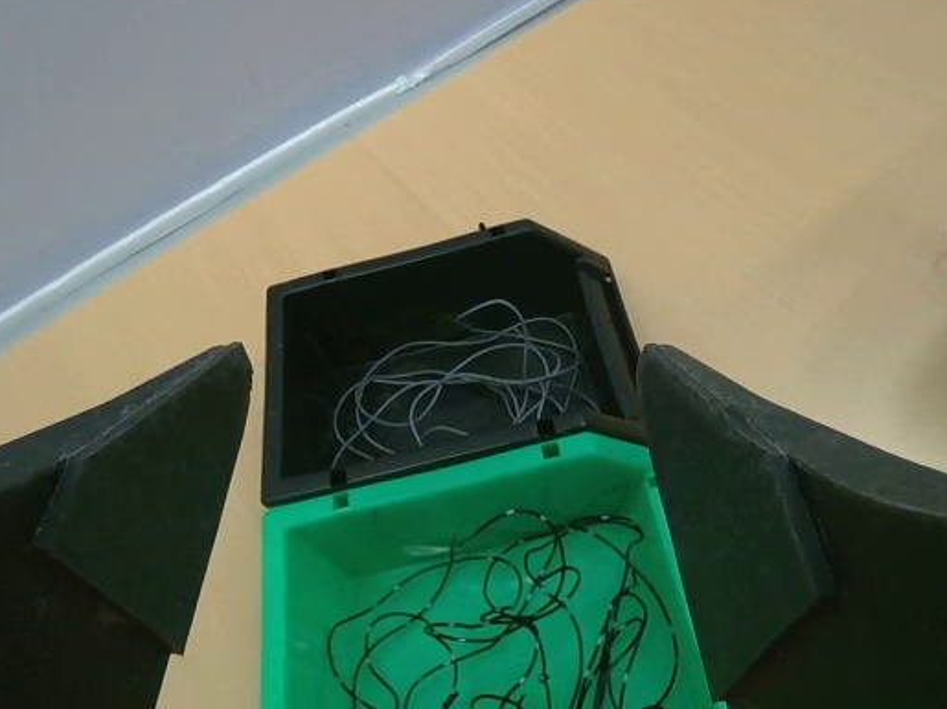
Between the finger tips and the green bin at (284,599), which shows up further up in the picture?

the finger tips

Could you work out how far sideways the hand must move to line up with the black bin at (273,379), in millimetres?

85 left

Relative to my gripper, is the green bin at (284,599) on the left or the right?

left

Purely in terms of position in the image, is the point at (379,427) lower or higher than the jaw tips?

lower

